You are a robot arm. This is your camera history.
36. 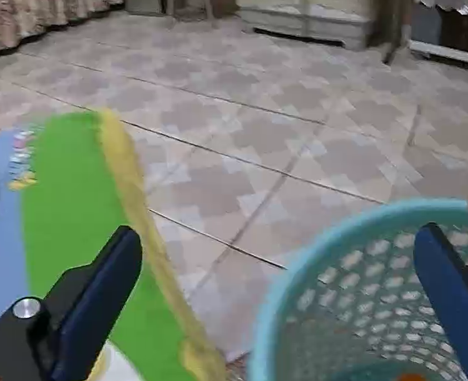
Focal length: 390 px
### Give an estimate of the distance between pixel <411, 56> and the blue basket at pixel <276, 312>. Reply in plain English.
Going straight from pixel <411, 56> to the blue basket at pixel <276, 312> covers 1.93 m.

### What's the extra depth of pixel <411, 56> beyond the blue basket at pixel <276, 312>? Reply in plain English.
Depth-wise, pixel <411, 56> exceeds the blue basket at pixel <276, 312> by 1.54 m.

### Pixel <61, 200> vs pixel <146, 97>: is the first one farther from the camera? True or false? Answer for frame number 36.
False

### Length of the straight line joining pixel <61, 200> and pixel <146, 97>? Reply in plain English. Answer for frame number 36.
From pixel <61, 200> to pixel <146, 97> it is 1.29 m.

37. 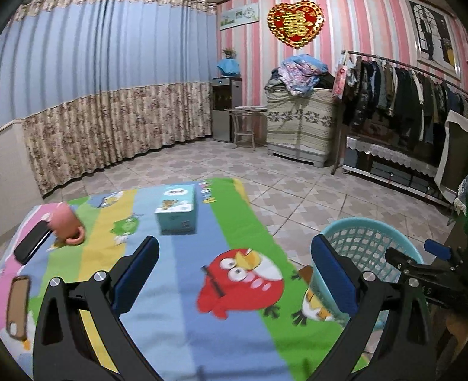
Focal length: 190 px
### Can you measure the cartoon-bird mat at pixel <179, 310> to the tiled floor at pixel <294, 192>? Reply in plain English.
The tiled floor at pixel <294, 192> lies at a distance from the cartoon-bird mat at pixel <179, 310> of about 1.39 m.

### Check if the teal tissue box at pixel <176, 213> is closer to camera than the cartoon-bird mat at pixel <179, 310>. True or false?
False

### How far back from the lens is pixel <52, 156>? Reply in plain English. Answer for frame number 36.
Relative to the camera, pixel <52, 156> sits at a depth of 0.37 m.

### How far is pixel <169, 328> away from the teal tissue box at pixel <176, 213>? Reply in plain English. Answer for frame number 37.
In the real scene, pixel <169, 328> and the teal tissue box at pixel <176, 213> are separated by 0.21 m, point to point.

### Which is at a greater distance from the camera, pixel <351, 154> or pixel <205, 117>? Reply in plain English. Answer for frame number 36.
Comparing pixel <351, 154> with pixel <205, 117>, the object at greater depth is pixel <205, 117>.

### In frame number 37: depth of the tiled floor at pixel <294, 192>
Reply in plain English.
The distance between the lens and the tiled floor at pixel <294, 192> is 1.47 m.

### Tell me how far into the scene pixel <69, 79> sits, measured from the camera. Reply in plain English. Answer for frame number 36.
Pixel <69, 79> appears at a camera distance of 1.75 m.

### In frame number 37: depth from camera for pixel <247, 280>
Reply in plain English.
From where the picture was taken, pixel <247, 280> is about 0.25 m away.

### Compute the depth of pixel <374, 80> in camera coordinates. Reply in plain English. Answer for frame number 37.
Pixel <374, 80> appears at a camera distance of 1.15 m.

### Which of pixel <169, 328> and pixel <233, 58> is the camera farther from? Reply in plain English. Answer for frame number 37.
Given pixel <169, 328> and pixel <233, 58>, the farther one from the lens is pixel <233, 58>.

